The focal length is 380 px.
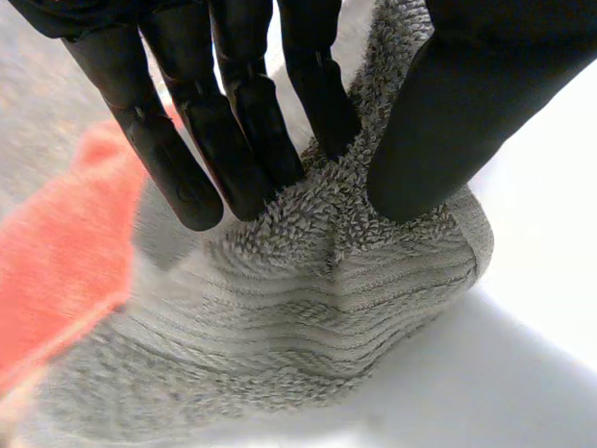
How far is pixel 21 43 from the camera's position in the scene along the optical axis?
0.493 m

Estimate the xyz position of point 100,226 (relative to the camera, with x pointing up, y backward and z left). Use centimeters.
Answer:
(-0.2, -24.2, 12.8)

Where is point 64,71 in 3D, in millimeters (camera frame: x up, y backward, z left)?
(217, -529, 332)

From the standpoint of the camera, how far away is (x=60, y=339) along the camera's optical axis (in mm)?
216

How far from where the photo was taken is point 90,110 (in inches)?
22.26

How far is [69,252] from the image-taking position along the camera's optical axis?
0.769 ft

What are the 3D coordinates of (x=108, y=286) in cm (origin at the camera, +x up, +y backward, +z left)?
(-3.8, -22.6, 11.5)

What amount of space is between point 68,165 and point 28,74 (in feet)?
0.437

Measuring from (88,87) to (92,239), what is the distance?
0.421 metres

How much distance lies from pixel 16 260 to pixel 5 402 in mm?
82

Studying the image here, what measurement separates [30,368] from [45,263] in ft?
0.200

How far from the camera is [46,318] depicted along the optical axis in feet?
0.721

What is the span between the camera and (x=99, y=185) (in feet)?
0.838

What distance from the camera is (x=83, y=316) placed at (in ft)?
0.719

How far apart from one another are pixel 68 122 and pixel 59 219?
0.391 metres

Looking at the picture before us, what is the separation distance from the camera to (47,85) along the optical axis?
1.720 feet

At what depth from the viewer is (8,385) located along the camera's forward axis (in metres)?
0.210
